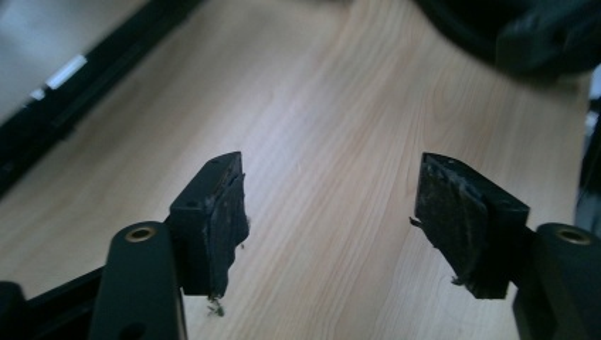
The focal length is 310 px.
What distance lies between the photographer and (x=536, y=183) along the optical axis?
0.831 ft

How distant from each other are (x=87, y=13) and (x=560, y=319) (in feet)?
1.099

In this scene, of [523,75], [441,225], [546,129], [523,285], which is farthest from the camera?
[523,75]

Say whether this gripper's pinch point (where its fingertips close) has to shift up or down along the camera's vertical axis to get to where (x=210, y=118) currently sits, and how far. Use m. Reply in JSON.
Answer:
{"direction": "up", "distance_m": 0.041}

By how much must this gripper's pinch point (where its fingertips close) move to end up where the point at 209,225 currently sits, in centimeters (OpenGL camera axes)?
(-3.1, -1.1, 4.1)

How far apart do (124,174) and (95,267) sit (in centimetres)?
5.9

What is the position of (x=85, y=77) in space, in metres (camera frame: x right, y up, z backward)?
(-0.151, 0.066, -0.215)

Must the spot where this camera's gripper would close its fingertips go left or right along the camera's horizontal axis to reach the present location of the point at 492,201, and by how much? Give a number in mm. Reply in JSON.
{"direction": "right", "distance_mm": 34}

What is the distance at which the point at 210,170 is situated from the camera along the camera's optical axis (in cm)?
8.8

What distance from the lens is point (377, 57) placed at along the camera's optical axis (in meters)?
0.282

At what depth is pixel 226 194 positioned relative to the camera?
82mm

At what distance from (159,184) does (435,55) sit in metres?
0.269

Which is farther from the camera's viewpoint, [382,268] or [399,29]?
[399,29]

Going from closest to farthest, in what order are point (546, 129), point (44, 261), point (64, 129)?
point (44, 261)
point (64, 129)
point (546, 129)

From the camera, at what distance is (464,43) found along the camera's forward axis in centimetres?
30.0

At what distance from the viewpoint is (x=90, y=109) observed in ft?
0.711

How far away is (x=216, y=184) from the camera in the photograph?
0.261ft

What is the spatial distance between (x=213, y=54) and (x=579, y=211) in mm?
326

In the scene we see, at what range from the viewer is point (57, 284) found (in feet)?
0.570

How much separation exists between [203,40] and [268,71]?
0.062 metres

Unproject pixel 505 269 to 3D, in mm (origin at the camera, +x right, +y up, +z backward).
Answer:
(48, -23, -72)

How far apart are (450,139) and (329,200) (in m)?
0.121

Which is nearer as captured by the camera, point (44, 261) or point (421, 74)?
point (44, 261)

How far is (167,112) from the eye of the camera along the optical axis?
0.227 meters

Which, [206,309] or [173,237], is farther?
[206,309]

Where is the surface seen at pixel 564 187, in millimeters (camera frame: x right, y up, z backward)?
(222, -15, -256)

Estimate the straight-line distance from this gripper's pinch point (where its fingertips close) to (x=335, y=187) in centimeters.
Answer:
11.4
